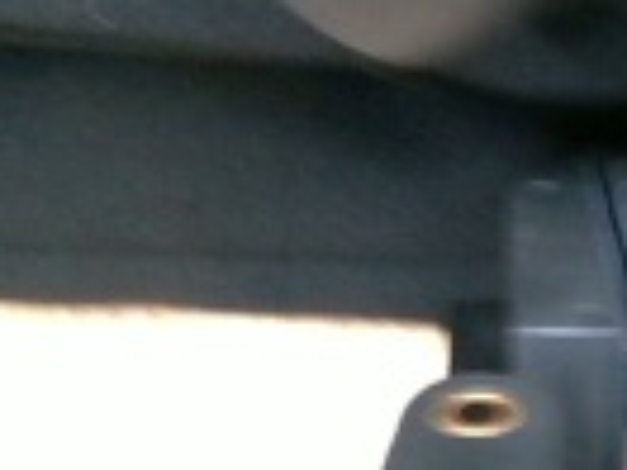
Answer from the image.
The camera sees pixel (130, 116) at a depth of 130 mm.
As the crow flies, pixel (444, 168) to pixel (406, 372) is 24 mm.
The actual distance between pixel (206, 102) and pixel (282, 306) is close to 26 mm.
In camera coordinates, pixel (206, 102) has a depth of 128 mm.
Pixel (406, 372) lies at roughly 121 mm from the camera.
